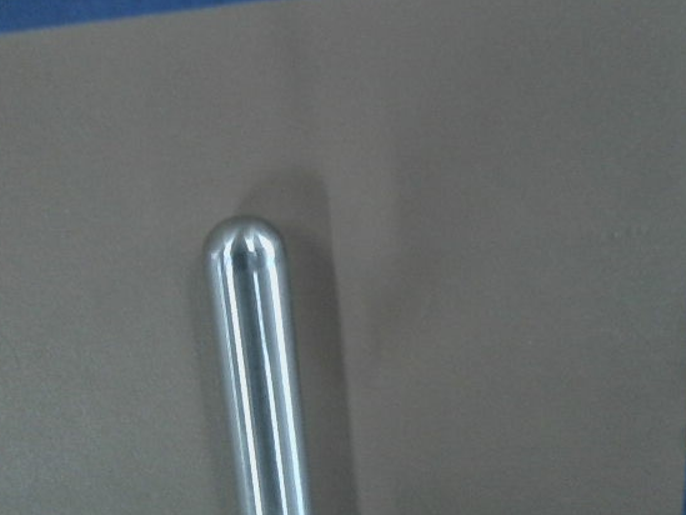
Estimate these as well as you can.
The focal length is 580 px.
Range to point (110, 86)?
Its depth is about 0.166 m.

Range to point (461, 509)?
Its depth is about 0.211 m.

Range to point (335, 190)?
Its depth is about 0.176 m.

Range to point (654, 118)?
Its depth is about 0.171 m.

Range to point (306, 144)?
Its depth is about 0.172 m.

